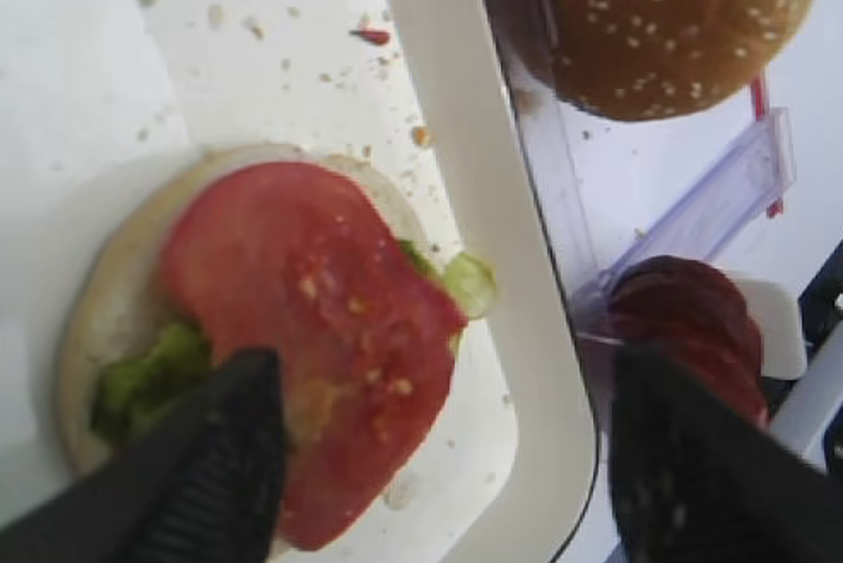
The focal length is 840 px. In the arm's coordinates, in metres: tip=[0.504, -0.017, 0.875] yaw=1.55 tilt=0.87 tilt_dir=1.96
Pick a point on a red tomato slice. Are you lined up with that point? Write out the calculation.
Red tomato slice: pixel (306, 307)
Where the gripper would land if it went straight down: (243, 353)
Offset right in the image ≈ 0.014 m
Offset up in the image ≈ 0.007 m
Image right, in the arm's axes = (cos(yaw), sin(yaw)) = (cos(1.55), sin(1.55)) = (0.021, 1.000)
Image up, in the arm's axes = (-sin(yaw), cos(yaw)) = (-1.000, 0.021)
Move = offset right × image right + offset up × image up = 0.014 × (0.021, 1.000) + 0.007 × (-1.000, 0.021) = (-0.007, 0.014) m
New position = tip + move = (0.504, -0.017) + (-0.007, 0.014) = (0.497, -0.003) m
Length of the move = √((-0.007)² + 0.014²) = 0.016 m
Lined up (within 0.02 m)? 0.016 < 0.02, so yes
